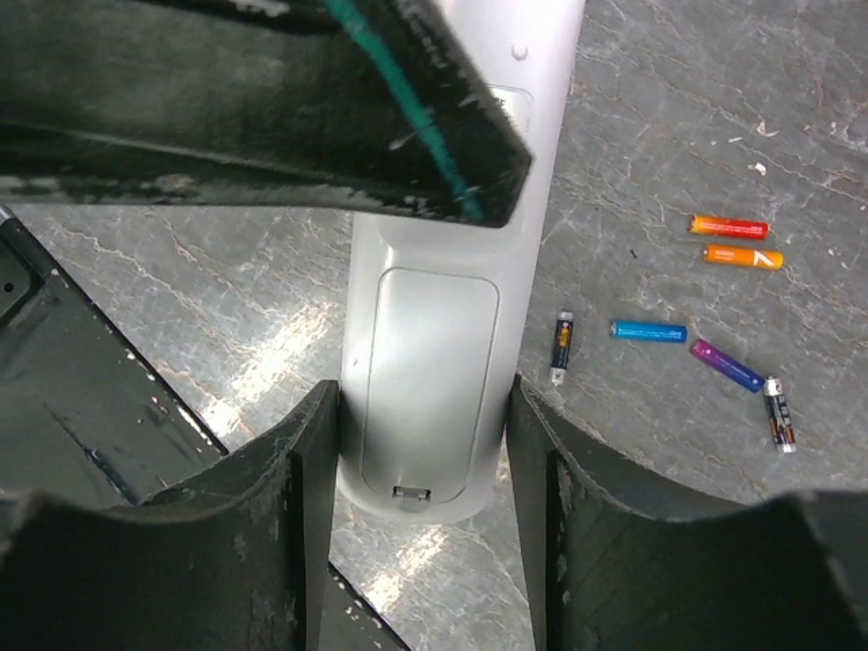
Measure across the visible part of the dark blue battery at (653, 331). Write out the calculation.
Actual size ≈ 4.4 cm
Opposite edges: (610, 328), (687, 335)
Size in the image = √((687 - 610)² + (335 - 328)²) = 77 px
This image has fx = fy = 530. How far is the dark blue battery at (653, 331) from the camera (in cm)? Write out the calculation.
Distance from the camera = focal length × actual size / size in the image = 530 × 4.4 / 77 = 30.3 cm
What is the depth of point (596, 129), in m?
0.324
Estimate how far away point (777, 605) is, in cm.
3.8
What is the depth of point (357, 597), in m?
0.310
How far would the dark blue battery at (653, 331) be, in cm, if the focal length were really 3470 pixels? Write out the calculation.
Distance from the camera = focal length × actual size / size in the image = 3470 × 4.4 / 77 = 198.3 cm
